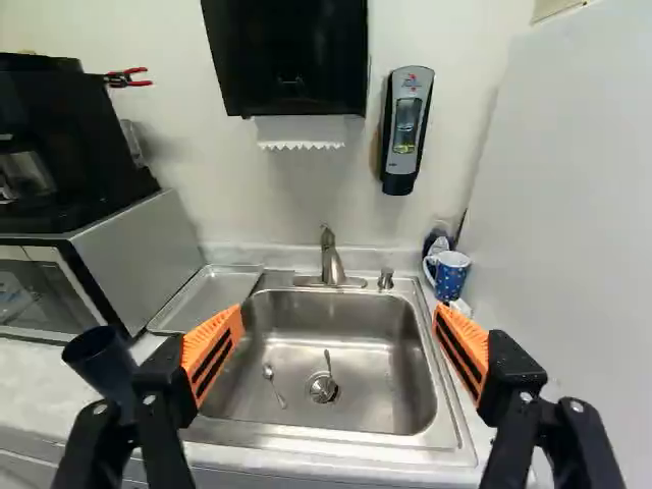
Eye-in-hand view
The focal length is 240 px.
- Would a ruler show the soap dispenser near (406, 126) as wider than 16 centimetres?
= Nope.
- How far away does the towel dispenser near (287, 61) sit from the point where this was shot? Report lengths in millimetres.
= 447
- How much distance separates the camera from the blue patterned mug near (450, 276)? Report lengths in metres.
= 0.694
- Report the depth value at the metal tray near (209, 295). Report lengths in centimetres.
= 80.8
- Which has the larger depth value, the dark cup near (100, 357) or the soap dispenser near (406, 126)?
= soap dispenser
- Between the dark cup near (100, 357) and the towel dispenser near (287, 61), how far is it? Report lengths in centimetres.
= 64.3
